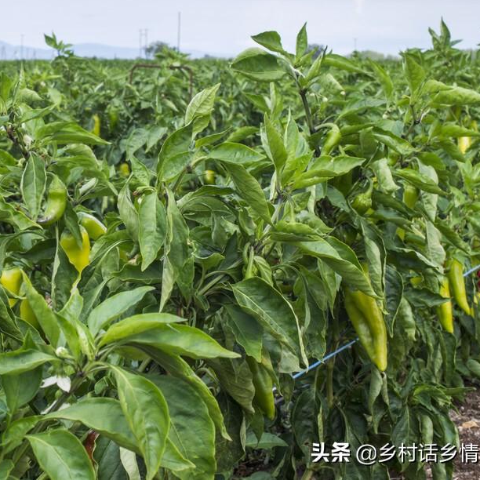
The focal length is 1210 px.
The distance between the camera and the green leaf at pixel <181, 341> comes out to 89.3 cm.
